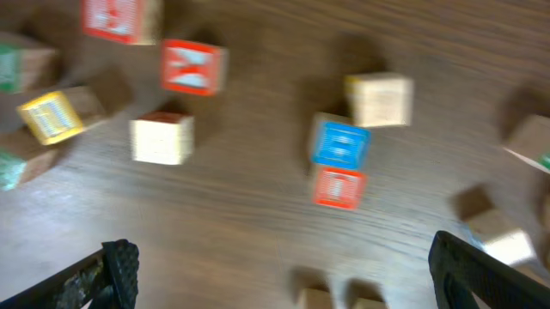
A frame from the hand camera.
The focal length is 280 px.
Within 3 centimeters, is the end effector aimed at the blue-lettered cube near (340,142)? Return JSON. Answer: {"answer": false}
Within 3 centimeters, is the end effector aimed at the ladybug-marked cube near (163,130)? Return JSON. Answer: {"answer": false}
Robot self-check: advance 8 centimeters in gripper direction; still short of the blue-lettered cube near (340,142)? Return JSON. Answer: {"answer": true}
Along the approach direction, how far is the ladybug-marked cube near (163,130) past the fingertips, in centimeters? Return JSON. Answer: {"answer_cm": 10.5}
